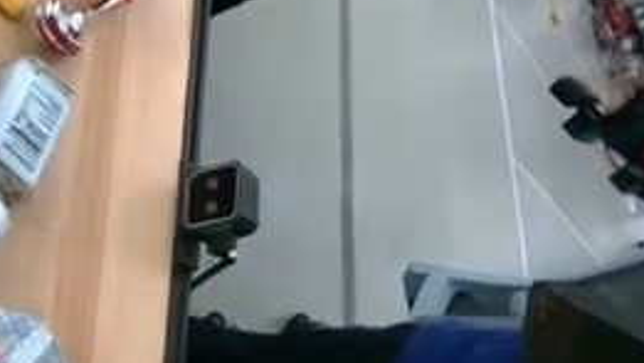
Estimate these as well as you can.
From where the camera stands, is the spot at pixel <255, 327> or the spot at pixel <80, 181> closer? the spot at pixel <80, 181>
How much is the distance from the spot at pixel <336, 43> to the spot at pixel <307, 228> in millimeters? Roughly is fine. 792 mm
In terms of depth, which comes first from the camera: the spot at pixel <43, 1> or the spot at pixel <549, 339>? the spot at pixel <549, 339>
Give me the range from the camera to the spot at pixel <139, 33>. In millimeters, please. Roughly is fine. 573 mm
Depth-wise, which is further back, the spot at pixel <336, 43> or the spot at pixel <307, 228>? the spot at pixel <336, 43>
